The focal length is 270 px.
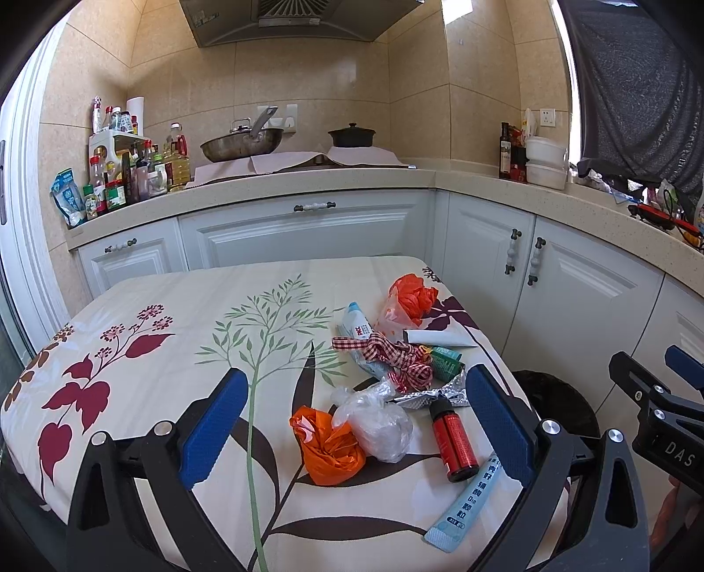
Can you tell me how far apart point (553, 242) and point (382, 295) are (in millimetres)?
425

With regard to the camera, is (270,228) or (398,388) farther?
(270,228)

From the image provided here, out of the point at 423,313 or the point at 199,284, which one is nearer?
the point at 423,313

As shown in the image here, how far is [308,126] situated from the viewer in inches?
42.56

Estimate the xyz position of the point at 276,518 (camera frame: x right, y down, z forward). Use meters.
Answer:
(-0.054, 0.151, 0.130)

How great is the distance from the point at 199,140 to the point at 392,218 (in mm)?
958

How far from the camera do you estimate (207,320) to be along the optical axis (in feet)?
1.152

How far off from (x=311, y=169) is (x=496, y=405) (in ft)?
2.507

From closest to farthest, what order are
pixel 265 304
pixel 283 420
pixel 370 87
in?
pixel 283 420 < pixel 265 304 < pixel 370 87

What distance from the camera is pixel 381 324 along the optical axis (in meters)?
0.284

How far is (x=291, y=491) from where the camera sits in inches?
5.95

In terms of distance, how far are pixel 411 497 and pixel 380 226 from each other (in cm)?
77.5

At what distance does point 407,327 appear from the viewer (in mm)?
280

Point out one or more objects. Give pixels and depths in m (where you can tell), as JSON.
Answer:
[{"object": "wok", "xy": [242, 148], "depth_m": 0.744}, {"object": "red bottle", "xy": [453, 436], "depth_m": 0.170}, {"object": "orange bag", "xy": [328, 447], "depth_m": 0.159}, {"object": "clear plastic bag", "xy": [379, 423]}, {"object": "black pot", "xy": [352, 137], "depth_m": 0.912}, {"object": "floral tablecloth", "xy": [176, 352], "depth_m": 0.283}]

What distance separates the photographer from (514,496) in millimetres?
130

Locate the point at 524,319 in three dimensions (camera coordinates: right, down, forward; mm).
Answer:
(439, 63, 604)

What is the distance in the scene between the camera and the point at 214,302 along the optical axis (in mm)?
398

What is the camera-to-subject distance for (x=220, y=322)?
0.347 metres
